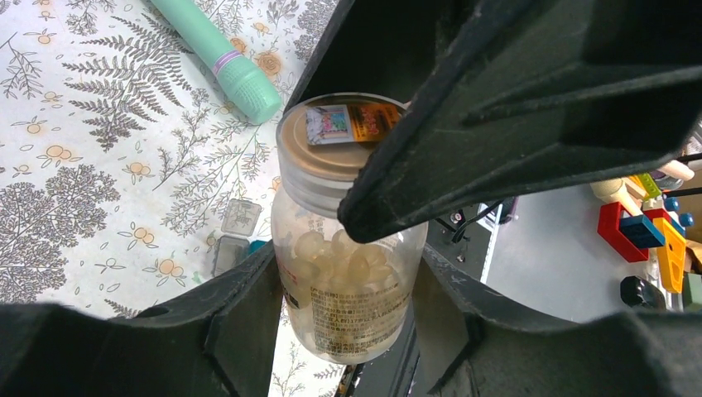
Query: I need the depth offset of the surface at column 478, row 236 relative to the surface at column 463, row 36, please. Reply in plain English.
Result: The extra depth of the surface at column 478, row 236 over the surface at column 463, row 36 is 42.9 cm.
Query: What's the spatial distance between the surface at column 478, row 236 and the surface at column 526, row 89? Reply in plain English.
Result: A straight line from the surface at column 478, row 236 to the surface at column 526, row 89 would be 44.9 cm long.
Query: How far from the camera would you say the surface at column 269, row 185 is? Reply in plain English.
Result: The range from the camera to the surface at column 269, row 185 is 37.6 cm.
Query: What's the distance to the surface at column 478, row 373 from the camera position? Reply in plain English.
Result: Along the camera's viewing axis, the surface at column 478, row 373 is 6.8 cm out.
Query: Quick one: depth of the surface at column 681, row 63? Reply in plain English.
Result: The surface at column 681, row 63 lies at roughly 6.8 cm from the camera.
Query: Which sits closer to the camera, the surface at column 526, row 89 or the surface at column 29, row 104, in this frame? Reply in plain English.
Result: Of the surface at column 526, row 89 and the surface at column 29, row 104, the shallower in depth is the surface at column 526, row 89.
Query: I need the actual distance from the surface at column 478, row 373 to the surface at column 681, row 63, not the on-screen one. Reply in plain English.
Result: The surface at column 478, row 373 and the surface at column 681, row 63 sit about 7.1 cm from each other.
Query: How far is the surface at column 463, row 36 located from the surface at column 269, row 185? Reply in plain English.
Result: In the real scene, the surface at column 463, row 36 and the surface at column 269, row 185 are separated by 33.2 cm, point to point.
